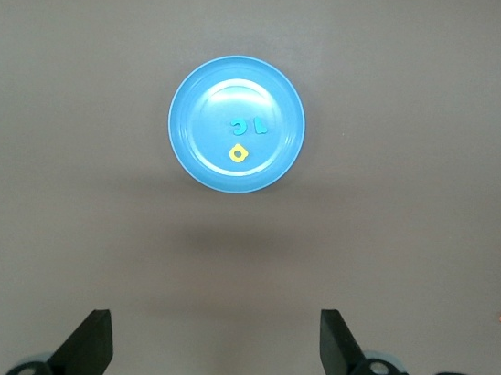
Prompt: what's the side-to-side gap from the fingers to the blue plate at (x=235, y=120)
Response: right: 0.3 cm

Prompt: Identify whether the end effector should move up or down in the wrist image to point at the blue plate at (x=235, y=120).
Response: up

